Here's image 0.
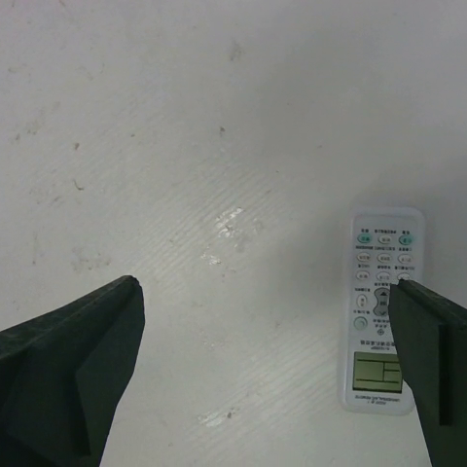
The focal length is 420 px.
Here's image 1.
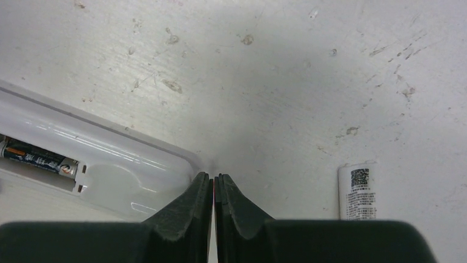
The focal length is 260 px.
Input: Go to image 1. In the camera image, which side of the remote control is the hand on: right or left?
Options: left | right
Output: right
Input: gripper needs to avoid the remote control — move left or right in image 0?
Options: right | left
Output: left
